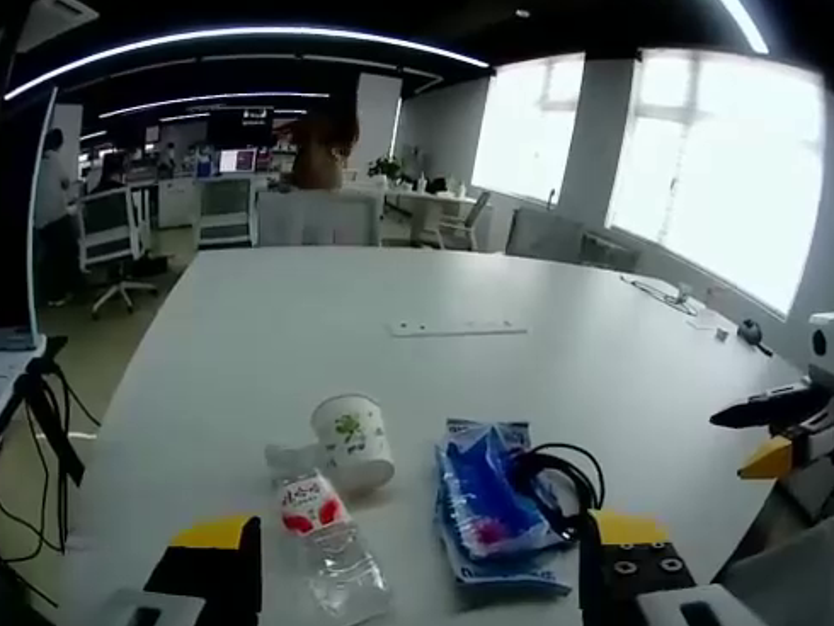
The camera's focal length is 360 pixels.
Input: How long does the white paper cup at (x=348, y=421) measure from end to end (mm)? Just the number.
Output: 96
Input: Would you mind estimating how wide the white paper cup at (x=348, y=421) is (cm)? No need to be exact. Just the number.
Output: 6
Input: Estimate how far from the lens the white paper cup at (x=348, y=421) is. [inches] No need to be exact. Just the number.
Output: 13
